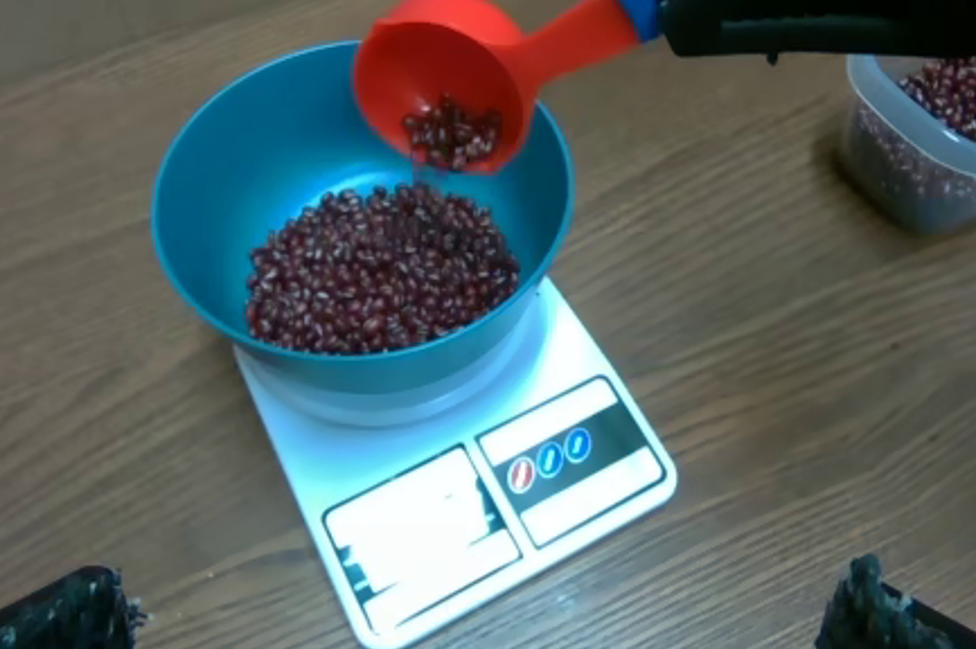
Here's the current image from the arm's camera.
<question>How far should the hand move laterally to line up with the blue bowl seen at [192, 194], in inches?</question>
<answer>left by 5 in</answer>
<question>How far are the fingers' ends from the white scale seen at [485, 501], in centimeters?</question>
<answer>around 22 cm</answer>
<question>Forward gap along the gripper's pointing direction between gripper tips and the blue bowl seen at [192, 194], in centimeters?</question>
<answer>around 24 cm</answer>
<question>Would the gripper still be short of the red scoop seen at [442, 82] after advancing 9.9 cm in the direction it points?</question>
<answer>yep</answer>
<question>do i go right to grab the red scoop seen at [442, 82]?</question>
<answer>nope</answer>
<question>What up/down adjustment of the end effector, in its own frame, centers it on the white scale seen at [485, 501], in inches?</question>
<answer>down by 5 in</answer>
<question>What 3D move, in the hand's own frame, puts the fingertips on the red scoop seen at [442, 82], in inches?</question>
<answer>left by 1 in, then up by 2 in, then forward by 8 in</answer>
